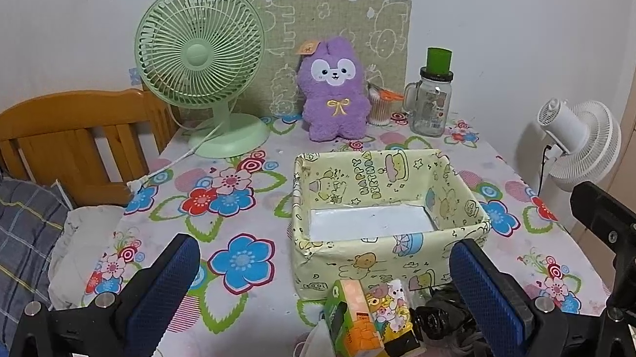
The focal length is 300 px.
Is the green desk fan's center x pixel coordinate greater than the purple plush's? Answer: No
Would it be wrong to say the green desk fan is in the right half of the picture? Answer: Yes
